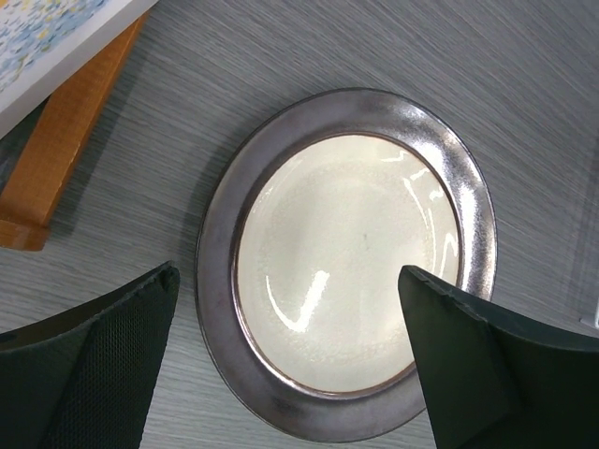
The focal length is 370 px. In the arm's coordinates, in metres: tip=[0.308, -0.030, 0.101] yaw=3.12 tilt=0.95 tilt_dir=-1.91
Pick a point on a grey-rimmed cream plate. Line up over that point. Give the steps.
Grey-rimmed cream plate: at (306, 413)
Where the gripper would land: (245, 258)
Error right in the image ≈ 0.036 m
Error up in the image ≈ -0.095 m
Image right, in the arm's axes = (cos(yaw), sin(yaw)) = (cos(3.12), sin(3.12)) = (-1.000, 0.022)
Image up, in the arm's axes = (-sin(yaw), cos(yaw)) = (-0.022, -1.000)
Move = error right × image right + error up × image up = 0.036 × (-1.000, 0.022) + (-0.095) × (-0.022, -1.000) = (-0.034, 0.096) m
New position = tip + move = (0.308, -0.030) + (-0.034, 0.096) = (0.274, 0.066) m
Distance to move = √((-0.034)² + 0.096²) = 0.102 m
Lined up before the move (within 0.02 m)? 0.102 ≥ 0.02, so no
